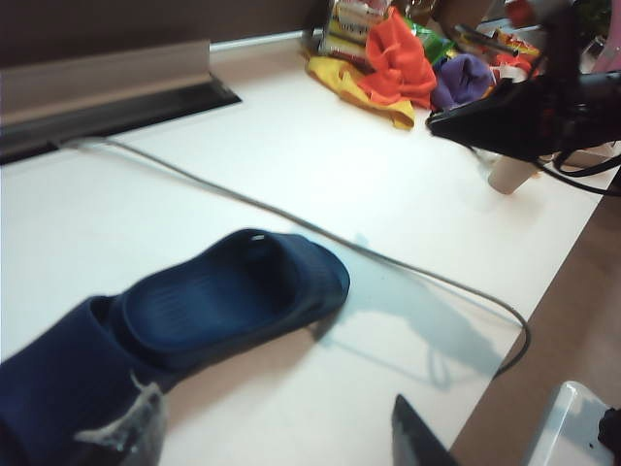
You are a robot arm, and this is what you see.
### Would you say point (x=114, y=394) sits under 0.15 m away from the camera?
no

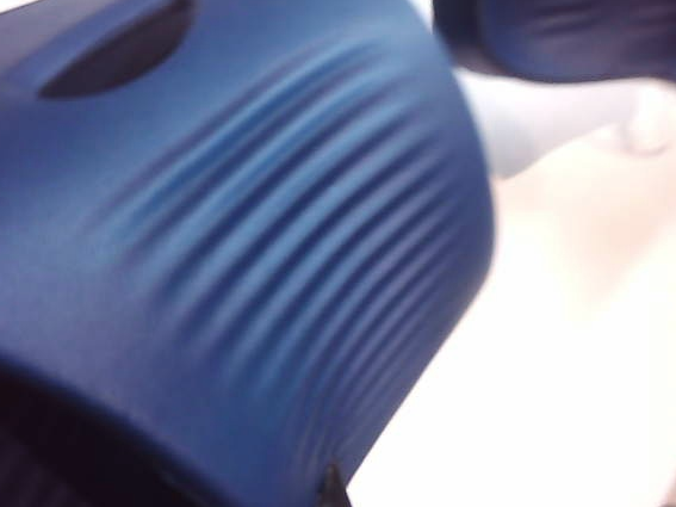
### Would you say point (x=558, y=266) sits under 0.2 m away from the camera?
no

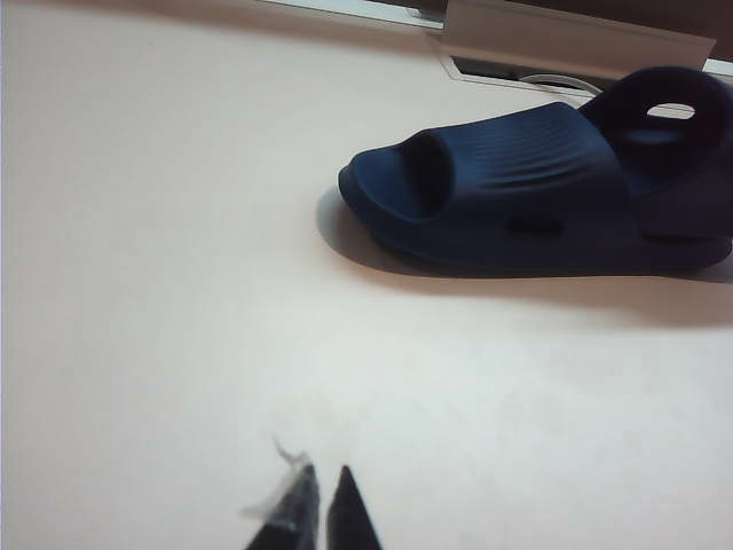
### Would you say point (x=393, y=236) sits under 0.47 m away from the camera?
yes

